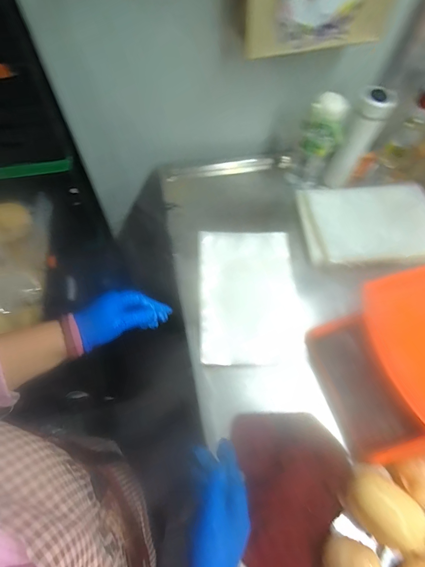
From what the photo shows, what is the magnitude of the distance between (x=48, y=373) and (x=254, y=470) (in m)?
0.702

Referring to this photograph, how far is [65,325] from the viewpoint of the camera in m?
0.436

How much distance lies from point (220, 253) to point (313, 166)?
1.112 ft

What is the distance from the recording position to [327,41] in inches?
21.97

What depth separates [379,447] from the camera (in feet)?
1.579

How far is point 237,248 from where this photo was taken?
0.691m

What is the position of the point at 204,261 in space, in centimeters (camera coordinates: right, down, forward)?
(-1.7, -4.7, 66.2)

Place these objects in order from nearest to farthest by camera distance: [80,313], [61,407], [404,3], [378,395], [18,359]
[18,359]
[80,313]
[378,395]
[404,3]
[61,407]

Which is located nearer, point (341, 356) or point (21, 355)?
point (21, 355)

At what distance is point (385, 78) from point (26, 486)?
0.951 metres

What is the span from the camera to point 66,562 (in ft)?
0.646

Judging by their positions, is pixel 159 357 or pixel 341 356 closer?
pixel 341 356

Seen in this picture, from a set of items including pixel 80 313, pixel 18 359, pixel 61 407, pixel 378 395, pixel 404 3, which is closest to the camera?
pixel 18 359

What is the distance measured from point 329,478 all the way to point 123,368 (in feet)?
2.367

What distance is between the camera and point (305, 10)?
20.62 inches

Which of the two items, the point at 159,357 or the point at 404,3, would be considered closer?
the point at 404,3

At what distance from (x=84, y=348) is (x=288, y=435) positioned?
33.7 centimetres

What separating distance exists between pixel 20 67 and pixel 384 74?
0.751m

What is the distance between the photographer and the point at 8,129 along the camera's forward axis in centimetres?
62.7

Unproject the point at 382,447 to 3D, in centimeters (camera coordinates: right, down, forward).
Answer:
(26.2, 25.3, 47.9)

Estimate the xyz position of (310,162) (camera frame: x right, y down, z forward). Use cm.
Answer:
(24.4, -30.0, 77.1)

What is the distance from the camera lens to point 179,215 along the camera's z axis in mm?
781

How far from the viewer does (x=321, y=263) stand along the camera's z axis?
673mm
